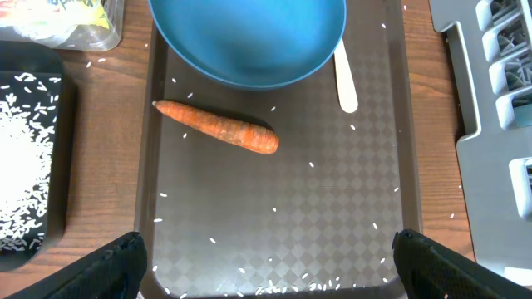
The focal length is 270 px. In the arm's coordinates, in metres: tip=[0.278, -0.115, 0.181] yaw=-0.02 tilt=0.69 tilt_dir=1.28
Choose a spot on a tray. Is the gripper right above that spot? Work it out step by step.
Tray: pixel (214, 186)
Going straight down, the gripper lands at: (226, 218)
Error right in the image: about -0.014 m
Error up in the image: about 0.032 m
Image right, in the arm's axes = (cos(yaw), sin(yaw)) = (cos(-0.02), sin(-0.02)) = (1.000, -0.020)
Image up, in the arm's axes = (-sin(yaw), cos(yaw)) = (0.020, 1.000)
Move = error right * image right + error up * image up = -0.014 * (1.000, -0.020) + 0.032 * (0.020, 1.000) = (-0.013, 0.032) m
Goal = tip + move = (0.278, -0.115) + (-0.013, 0.032) = (0.265, -0.083) m
Length of the move = sqrt((-0.013)^2 + 0.032^2) = 0.035 m
Lined up (within 0.02 m)? 0.035 >= 0.02, so no
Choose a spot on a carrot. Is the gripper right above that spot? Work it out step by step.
Carrot: pixel (243, 134)
Going straight down, the gripper lands at: (226, 218)
Error right in the image: about 0.010 m
Error up in the image: about 0.082 m
Image right, in the arm's axes = (cos(yaw), sin(yaw)) = (cos(-0.02), sin(-0.02)) = (1.000, -0.020)
Image up, in the arm's axes = (-sin(yaw), cos(yaw)) = (0.020, 1.000)
Move = error right * image right + error up * image up = 0.010 * (1.000, -0.020) + 0.082 * (0.020, 1.000) = (0.012, 0.082) m
Goal = tip + move = (0.278, -0.115) + (0.012, 0.082) = (0.290, -0.033) m
Length of the move = sqrt(0.012^2 + 0.082^2) = 0.083 m
Lined up (within 0.02 m)? 0.083 >= 0.02, so no
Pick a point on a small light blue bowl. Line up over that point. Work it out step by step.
Small light blue bowl: pixel (258, 42)
Going straight down, the gripper lands at: (226, 218)
Error right in the image: about 0.028 m
Error up in the image: about 0.199 m
Image right, in the arm's axes = (cos(yaw), sin(yaw)) = (cos(-0.02), sin(-0.02)) = (1.000, -0.020)
Image up, in the arm's axes = (-sin(yaw), cos(yaw)) = (0.020, 1.000)
Move = error right * image right + error up * image up = 0.028 * (1.000, -0.020) + 0.199 * (0.020, 1.000) = (0.032, 0.198) m
Goal = tip + move = (0.278, -0.115) + (0.032, 0.198) = (0.310, 0.083) m
Length of the move = sqrt(0.032^2 + 0.198^2) = 0.201 m
Lined up before moving (within 0.02 m)? 0.201 >= 0.02, so no
